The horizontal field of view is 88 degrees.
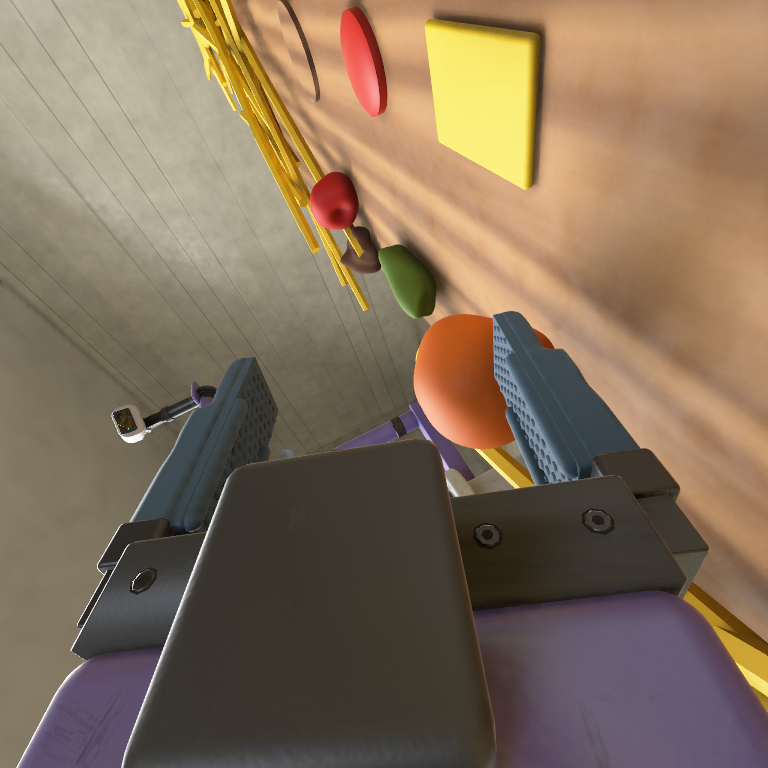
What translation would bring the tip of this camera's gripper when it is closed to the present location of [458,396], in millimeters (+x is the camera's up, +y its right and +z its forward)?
(-13, 35, 16)

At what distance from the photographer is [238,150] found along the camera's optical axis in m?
3.136

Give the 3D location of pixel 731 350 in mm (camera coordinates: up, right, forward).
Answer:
(12, 124, 142)

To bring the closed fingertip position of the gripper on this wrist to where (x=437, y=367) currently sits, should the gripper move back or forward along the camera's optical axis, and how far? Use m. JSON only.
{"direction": "forward", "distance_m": 0.022}

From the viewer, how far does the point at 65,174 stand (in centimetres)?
284.5

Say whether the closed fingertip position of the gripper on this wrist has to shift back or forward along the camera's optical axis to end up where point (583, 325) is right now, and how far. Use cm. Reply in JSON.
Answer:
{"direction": "forward", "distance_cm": 5.7}

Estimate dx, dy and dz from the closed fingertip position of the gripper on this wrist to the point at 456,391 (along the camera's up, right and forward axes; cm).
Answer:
(-1.1, 3.4, 1.6)

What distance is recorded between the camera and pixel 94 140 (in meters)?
2.790

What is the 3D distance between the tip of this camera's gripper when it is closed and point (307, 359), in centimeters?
458.4

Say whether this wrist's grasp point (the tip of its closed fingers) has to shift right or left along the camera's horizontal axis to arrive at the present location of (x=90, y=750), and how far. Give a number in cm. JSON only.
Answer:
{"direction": "left", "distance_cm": 3.5}

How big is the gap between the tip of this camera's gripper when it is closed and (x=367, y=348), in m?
4.743

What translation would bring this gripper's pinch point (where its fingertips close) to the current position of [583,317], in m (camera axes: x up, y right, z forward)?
(0.028, 0.109, 0.054)

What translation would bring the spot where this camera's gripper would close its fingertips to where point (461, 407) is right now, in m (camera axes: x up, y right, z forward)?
(-0.018, 0.037, 0.019)

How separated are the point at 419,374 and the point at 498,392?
3.9 cm

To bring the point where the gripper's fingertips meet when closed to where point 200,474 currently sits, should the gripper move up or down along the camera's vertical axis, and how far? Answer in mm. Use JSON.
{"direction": "down", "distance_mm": 31}

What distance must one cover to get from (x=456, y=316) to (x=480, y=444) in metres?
0.063

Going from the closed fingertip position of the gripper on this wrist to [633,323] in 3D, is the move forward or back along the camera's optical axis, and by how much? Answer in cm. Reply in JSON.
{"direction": "forward", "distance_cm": 2.2}

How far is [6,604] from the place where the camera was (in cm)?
202.7

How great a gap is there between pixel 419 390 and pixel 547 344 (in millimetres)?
63

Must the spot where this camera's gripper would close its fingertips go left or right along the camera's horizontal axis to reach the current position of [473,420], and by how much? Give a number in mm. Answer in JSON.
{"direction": "right", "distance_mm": 43}
